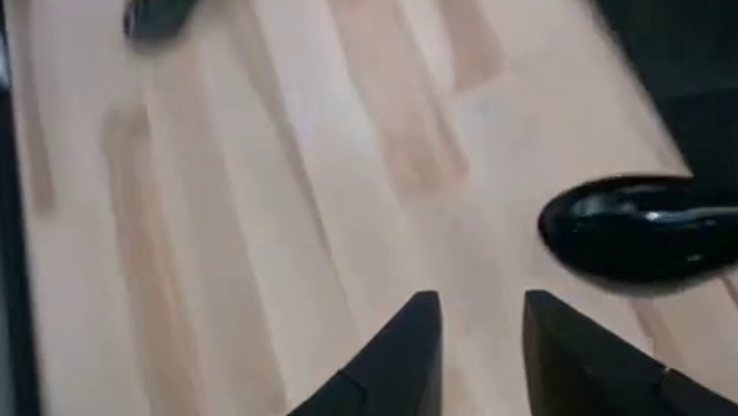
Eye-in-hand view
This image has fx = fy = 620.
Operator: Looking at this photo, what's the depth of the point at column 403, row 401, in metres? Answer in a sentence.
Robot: The camera is separated from the point at column 403, row 401 by 0.068 m.
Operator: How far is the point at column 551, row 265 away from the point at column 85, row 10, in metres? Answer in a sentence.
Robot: The distance from the point at column 551, row 265 to the point at column 85, row 10 is 0.381 m.
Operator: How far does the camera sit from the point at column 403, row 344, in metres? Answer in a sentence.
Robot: The distance between the lens and the point at column 403, row 344 is 0.083 m.
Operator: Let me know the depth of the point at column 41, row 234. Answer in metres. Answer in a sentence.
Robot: The estimated depth of the point at column 41, row 234 from the camera is 0.416 m.
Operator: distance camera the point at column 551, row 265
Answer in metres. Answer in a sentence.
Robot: The point at column 551, row 265 sits 0.305 m from the camera.
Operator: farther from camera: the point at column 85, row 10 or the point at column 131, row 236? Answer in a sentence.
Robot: In terms of distance to the camera, between the point at column 85, row 10 and the point at column 131, row 236 the larger belongs to the point at column 85, row 10.
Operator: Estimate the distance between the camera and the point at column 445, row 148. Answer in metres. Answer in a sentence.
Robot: The point at column 445, row 148 has a depth from the camera of 0.345 m.
